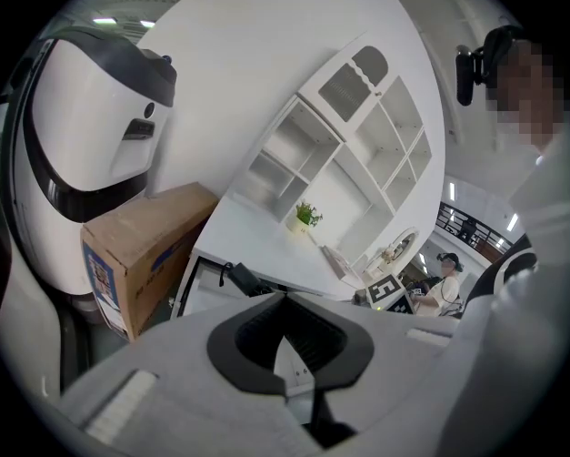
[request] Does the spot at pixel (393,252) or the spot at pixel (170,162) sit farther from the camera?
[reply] spot at pixel (393,252)
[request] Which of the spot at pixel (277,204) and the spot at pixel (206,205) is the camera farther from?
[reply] spot at pixel (277,204)
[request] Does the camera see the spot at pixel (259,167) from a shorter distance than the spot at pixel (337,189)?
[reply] yep
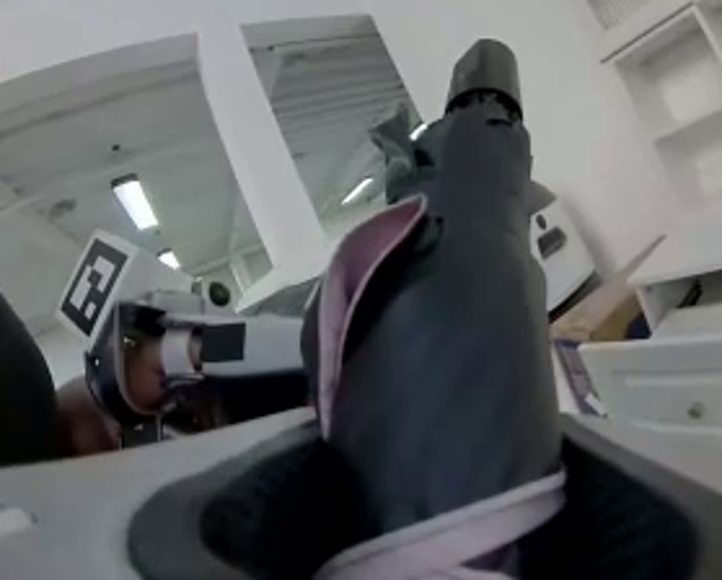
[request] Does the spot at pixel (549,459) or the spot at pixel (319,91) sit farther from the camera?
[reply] spot at pixel (319,91)
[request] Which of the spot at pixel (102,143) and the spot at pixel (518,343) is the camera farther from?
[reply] spot at pixel (102,143)
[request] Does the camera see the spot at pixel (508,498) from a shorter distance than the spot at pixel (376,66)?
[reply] yep
